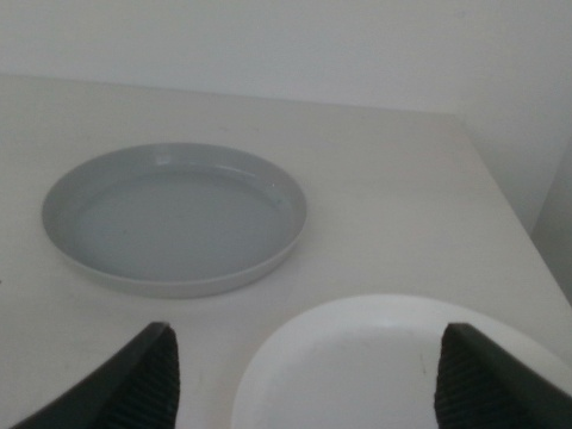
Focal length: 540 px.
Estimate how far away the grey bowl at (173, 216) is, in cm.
38.9
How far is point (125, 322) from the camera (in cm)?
32.2
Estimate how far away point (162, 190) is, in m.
0.441
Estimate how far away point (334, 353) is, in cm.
32.0
